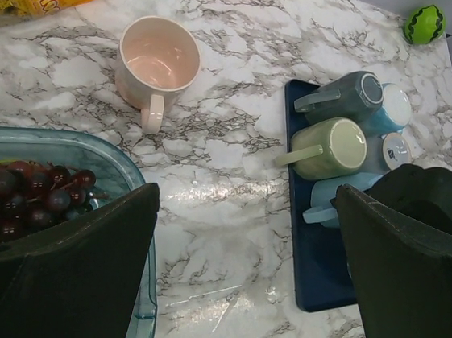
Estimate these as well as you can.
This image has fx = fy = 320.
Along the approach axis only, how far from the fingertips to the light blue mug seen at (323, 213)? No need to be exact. about 13 cm
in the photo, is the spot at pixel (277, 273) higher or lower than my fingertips lower
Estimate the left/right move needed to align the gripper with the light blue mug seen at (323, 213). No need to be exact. 10 cm to the right
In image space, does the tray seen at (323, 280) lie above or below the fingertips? below
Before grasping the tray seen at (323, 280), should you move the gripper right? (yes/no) yes
